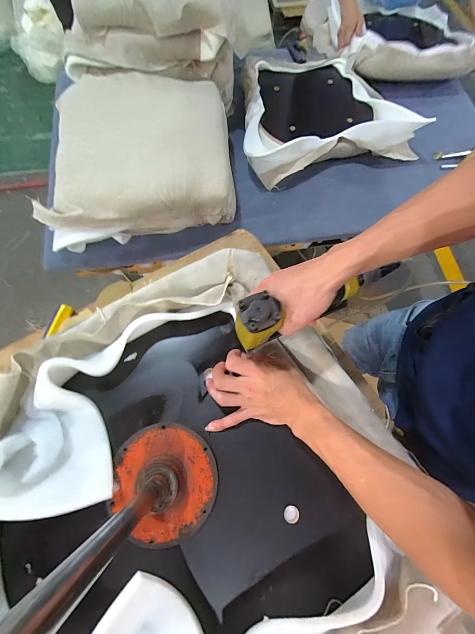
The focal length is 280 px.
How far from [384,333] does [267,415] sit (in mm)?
362

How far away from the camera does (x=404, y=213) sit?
0.297 m

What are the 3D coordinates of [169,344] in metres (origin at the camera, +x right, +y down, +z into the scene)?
(-0.107, 0.043, 0.442)

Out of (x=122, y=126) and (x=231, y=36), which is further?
(x=231, y=36)

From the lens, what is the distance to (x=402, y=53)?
1.056m

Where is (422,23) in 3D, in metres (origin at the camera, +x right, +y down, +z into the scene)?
(0.932, -1.482, 1.408)

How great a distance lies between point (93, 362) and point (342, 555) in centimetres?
41.8

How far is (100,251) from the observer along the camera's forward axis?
2.843 ft

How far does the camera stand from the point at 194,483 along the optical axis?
0.376 metres

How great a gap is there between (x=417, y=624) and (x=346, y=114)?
4.492 feet

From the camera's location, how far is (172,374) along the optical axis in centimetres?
43.6

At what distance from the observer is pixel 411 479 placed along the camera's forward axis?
0.284 metres

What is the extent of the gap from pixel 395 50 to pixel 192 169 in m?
0.981

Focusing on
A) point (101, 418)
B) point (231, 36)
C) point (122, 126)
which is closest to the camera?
point (101, 418)

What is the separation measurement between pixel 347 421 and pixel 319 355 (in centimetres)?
10.1

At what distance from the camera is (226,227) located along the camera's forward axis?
93.5cm

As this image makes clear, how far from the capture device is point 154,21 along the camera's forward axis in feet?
2.756

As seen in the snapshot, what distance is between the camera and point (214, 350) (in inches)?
17.66

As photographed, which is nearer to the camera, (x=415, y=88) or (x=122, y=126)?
(x=122, y=126)

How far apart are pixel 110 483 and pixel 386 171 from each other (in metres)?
1.222

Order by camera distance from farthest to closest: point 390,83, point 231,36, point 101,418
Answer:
point 390,83 → point 231,36 → point 101,418

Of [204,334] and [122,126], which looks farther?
[122,126]

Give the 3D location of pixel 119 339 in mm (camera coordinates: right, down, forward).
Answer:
(-176, 34, 415)
